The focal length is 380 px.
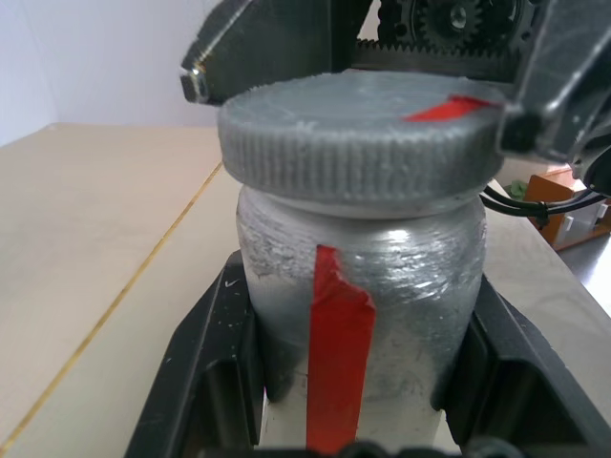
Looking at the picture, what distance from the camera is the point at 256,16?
64mm

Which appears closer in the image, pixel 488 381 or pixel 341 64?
pixel 488 381

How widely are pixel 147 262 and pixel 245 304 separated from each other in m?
0.296

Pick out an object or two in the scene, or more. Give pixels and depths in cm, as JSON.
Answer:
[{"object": "small pale jar", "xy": [359, 316], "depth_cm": 5.6}]

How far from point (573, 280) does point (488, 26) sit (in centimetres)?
31.6

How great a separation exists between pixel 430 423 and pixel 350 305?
0.037m

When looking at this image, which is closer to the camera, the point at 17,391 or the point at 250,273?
the point at 250,273

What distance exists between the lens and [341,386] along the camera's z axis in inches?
2.44

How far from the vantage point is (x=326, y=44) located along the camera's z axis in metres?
0.090

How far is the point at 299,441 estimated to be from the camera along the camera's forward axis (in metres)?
0.075

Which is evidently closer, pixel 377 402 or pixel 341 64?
pixel 377 402

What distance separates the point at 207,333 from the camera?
0.062 metres

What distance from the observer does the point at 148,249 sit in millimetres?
347

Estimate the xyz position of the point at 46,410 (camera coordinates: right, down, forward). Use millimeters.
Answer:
(-150, 103, 209)

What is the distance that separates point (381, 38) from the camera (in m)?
0.106

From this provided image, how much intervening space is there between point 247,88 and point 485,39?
0.067 meters

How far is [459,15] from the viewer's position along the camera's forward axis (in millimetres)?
96

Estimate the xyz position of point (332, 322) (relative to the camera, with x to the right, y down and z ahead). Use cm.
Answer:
(0.4, 1.4, 5.6)
